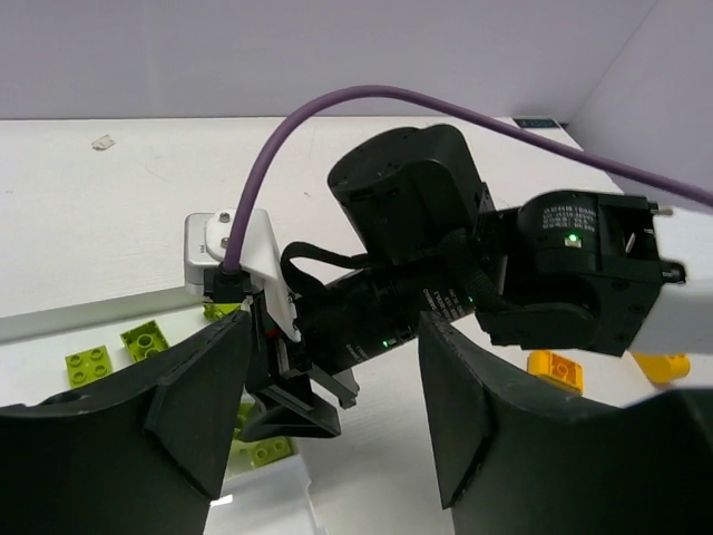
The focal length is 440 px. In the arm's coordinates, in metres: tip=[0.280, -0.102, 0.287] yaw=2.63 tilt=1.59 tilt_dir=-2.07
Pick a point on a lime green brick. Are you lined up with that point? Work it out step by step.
Lime green brick: pixel (90, 365)
Spot straight below the gripper: (258, 506)
Gap right in the image ~ -0.157 m
Gap up in the image ~ 0.094 m
Image right, in the arm's axes = (cos(yaw), sin(yaw)) = (cos(2.63), sin(2.63)) = (-0.872, 0.490)
Image up, in the arm's axes = (-sin(yaw), cos(yaw)) = (-0.490, -0.872)
Move = gap right * image right + gap up * image up = -0.157 * (-0.872, 0.490) + 0.094 * (-0.490, -0.872) = (0.091, -0.159) m
Target = tip + move = (0.280, -0.102) + (0.091, -0.159) = (0.371, -0.261) m
Length of the move = sqrt(0.091**2 + (-0.159)**2) = 0.183 m
Lined up (within 0.02 m)? 0.183 >= 0.02, so no
